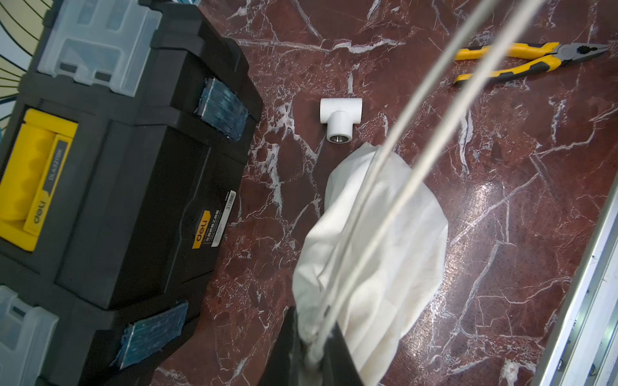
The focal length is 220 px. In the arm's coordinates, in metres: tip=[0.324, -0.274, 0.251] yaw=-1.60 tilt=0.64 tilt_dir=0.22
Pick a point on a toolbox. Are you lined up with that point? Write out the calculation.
Toolbox: at (125, 143)
Where the gripper would land, going straight down: (309, 314)
Offset right in the picture ≈ -0.179 m
Offset up in the picture ≈ 0.105 m
Picture right, in the arm's axes = (cos(yaw), sin(yaw)) = (cos(-1.60), sin(-1.60)) = (-0.029, -1.000)
Picture up, in the arm's axes = (-sin(yaw), cos(yaw)) = (1.000, -0.029)
Move = offset right × picture right + offset up × picture up = -0.179 × (-0.029, -1.000) + 0.105 × (1.000, -0.029) = (0.110, 0.176) m
Goal = tip + move = (0.324, -0.274) + (0.110, 0.176) = (0.434, -0.098) m
Length of the move = √(0.110² + 0.176²) = 0.208 m
Lined up (within 0.02 m)? 0.208 ≥ 0.02, so no
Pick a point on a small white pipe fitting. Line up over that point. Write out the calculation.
Small white pipe fitting: at (340, 110)
Where the gripper would land, going straight down: (309, 314)
Offset right in the picture ≈ 0.010 m
Offset up in the picture ≈ 0.192 m
Picture right, in the arm's axes = (cos(yaw), sin(yaw)) = (cos(-1.60), sin(-1.60)) = (-0.029, -1.000)
Picture up, in the arm's axes = (-sin(yaw), cos(yaw)) = (1.000, -0.029)
Move = offset right × picture right + offset up × picture up = 0.010 × (-0.029, -1.000) + 0.192 × (1.000, -0.029) = (0.192, -0.016) m
Goal = tip + move = (0.324, -0.274) + (0.192, -0.016) = (0.516, -0.290) m
Length of the move = √(0.192² + (-0.016)²) = 0.193 m
Lined up already (within 0.02 m)? 0.193 ≥ 0.02, so no
